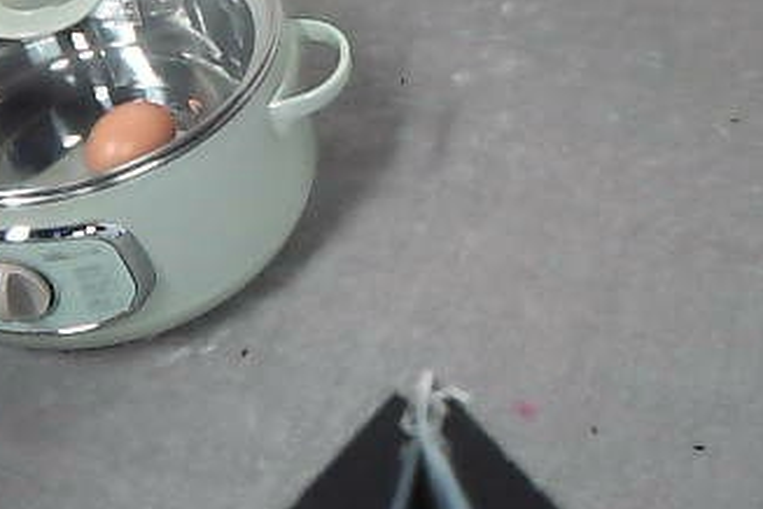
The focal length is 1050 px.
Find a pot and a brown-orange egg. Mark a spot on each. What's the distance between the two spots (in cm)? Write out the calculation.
Pot: pixel (64, 220), depth ≈ 48.3 cm
Brown-orange egg: pixel (129, 134), depth ≈ 58.6 cm
Gap across the image ≈ 4.7 cm
Depth gap = 58.6 − 48.3 = 10.3 cm
Straight-line distance = √(gap across the image² + depth gap²) = √(4.7² + 10.3²) = 11.3 cm
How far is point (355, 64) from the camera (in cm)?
72.6
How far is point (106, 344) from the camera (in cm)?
55.2
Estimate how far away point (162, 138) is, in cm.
58.8
